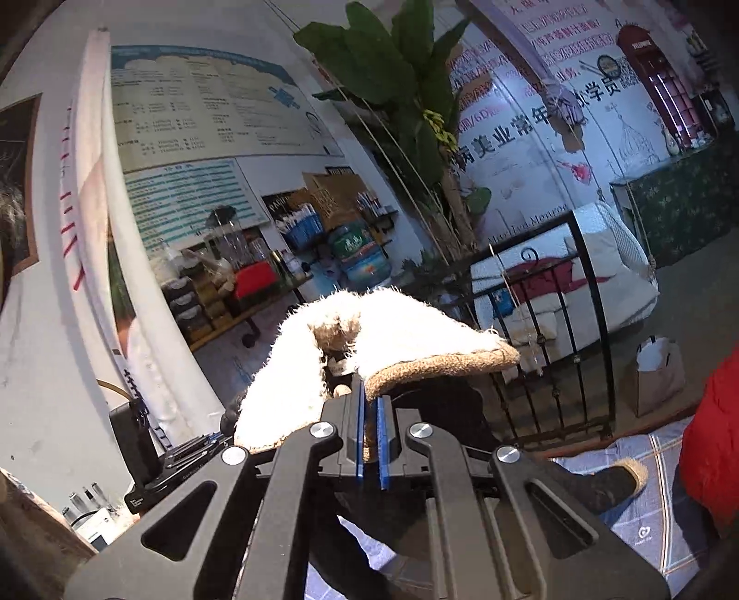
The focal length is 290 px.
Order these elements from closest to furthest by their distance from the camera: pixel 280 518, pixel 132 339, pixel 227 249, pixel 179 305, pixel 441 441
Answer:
pixel 280 518 → pixel 441 441 → pixel 132 339 → pixel 179 305 → pixel 227 249

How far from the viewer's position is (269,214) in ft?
4.435

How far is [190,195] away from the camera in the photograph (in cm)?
101.3

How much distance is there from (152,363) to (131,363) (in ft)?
0.194

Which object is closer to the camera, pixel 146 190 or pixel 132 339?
pixel 132 339

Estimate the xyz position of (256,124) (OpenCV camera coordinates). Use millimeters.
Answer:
(-720, -1154, 1428)

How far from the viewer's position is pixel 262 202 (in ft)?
4.386

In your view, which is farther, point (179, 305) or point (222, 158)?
point (222, 158)

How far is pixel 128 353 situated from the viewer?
0.494 metres

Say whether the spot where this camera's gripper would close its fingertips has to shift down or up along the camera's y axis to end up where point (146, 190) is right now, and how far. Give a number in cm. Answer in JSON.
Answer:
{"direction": "up", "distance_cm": 52.0}

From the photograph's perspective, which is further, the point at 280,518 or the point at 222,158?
the point at 222,158

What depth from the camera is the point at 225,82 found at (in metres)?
1.281

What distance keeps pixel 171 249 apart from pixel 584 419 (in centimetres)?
190.7

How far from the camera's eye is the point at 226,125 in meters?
1.244

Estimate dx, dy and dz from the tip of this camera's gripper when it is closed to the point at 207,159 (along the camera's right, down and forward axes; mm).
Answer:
(-812, -770, 984)

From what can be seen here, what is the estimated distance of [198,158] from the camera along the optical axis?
107.4cm

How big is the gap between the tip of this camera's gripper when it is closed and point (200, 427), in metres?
0.678

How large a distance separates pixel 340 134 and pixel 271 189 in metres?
1.054

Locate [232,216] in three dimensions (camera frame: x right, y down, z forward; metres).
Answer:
(-0.630, -0.410, 1.154)

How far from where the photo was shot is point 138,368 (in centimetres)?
50.5

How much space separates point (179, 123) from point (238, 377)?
1327 mm

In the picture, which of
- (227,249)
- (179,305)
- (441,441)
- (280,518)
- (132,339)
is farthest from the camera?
(227,249)

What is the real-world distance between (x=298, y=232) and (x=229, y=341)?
662 millimetres

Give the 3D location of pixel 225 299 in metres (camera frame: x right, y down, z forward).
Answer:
(-0.541, -0.023, 0.973)

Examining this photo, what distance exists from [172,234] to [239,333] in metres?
0.510

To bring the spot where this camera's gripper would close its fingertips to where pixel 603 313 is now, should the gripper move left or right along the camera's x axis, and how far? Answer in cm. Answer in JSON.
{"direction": "right", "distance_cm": 78.2}

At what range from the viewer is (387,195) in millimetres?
2166
